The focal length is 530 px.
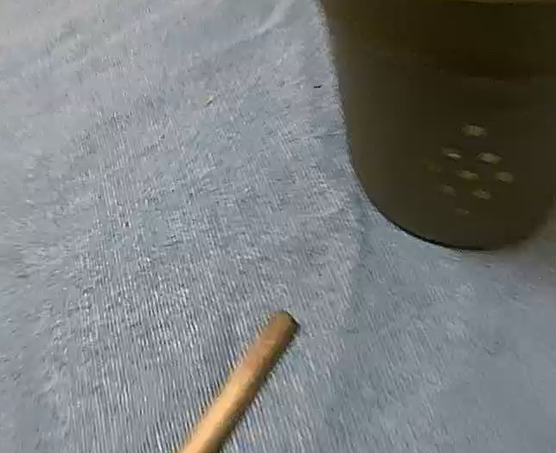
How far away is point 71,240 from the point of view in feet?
0.597

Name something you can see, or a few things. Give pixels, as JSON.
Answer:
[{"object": "black utensil holder", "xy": [456, 43]}]

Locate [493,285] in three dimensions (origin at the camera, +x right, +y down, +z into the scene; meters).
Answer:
(0.063, 0.013, 0.145)

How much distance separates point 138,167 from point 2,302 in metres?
0.072

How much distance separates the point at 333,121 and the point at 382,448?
0.370 ft

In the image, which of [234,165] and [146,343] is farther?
[234,165]

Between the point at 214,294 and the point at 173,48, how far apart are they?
0.132 metres

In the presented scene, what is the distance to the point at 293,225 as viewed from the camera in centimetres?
16.7

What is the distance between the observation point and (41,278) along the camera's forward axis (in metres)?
0.176

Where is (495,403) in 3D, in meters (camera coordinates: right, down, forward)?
(0.059, 0.041, 0.126)

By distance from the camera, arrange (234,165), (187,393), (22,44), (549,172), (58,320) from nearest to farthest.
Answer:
(549,172), (187,393), (58,320), (234,165), (22,44)

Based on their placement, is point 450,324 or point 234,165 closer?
point 450,324

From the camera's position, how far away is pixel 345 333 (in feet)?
0.473

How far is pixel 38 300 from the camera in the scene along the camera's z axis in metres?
0.170

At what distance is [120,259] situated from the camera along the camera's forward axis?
0.173 m

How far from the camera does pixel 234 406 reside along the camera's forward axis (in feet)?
0.450

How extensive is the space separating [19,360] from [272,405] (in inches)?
3.48

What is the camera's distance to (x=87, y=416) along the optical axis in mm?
143
